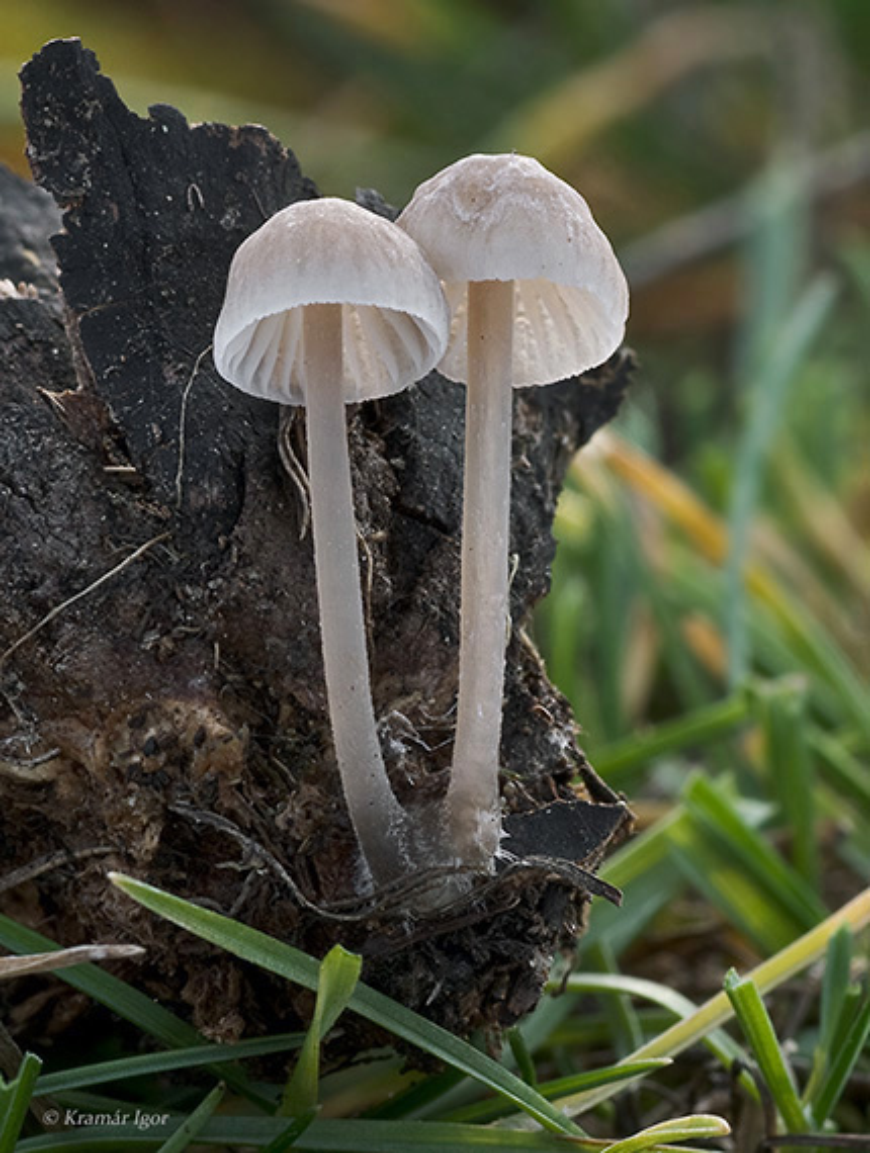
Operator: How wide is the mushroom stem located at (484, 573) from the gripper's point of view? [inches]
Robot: around 0.1 in
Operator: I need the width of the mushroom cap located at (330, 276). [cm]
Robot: around 1.2 cm
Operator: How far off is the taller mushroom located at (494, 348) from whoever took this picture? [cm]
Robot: around 11.7 cm
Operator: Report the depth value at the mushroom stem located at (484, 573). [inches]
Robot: around 4.7 in
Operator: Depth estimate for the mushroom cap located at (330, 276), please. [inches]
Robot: around 4.2 in
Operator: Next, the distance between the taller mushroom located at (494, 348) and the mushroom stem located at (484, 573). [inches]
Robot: around 0.5 in
